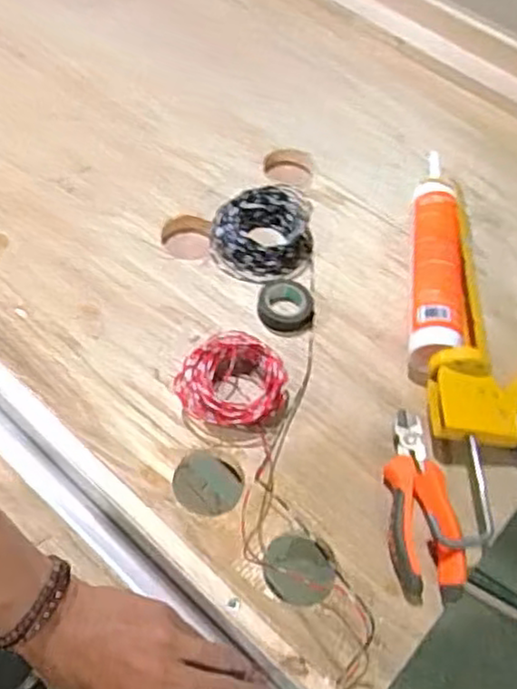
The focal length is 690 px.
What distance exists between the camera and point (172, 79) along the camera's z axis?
35.41 inches

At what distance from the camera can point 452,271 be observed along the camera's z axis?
660 millimetres

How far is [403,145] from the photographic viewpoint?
84.6 cm

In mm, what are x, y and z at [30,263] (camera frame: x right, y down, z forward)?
(-229, -82, 688)

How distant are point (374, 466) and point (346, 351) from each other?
117mm

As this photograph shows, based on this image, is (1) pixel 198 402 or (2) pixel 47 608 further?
(1) pixel 198 402

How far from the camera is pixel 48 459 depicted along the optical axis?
561 millimetres

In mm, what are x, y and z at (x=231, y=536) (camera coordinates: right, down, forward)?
(-21, 151, 541)

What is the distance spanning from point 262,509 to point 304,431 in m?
0.083

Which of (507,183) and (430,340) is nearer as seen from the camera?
(430,340)

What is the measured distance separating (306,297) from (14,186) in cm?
35.2

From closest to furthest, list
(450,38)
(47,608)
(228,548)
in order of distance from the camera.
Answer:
(47,608) → (228,548) → (450,38)

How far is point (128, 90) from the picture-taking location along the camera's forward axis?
0.867 meters

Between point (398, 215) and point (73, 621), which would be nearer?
point (73, 621)

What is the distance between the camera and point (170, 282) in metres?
0.688

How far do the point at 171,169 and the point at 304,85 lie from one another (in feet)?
0.849

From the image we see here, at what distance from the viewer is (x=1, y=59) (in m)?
0.889

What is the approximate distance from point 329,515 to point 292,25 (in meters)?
0.747

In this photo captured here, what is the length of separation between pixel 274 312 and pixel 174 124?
317mm

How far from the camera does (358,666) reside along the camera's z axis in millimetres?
495

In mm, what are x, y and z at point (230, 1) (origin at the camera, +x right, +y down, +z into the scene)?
(-42, -516, 1047)

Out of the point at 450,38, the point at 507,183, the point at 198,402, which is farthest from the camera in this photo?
the point at 450,38

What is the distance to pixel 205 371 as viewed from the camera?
59.6cm
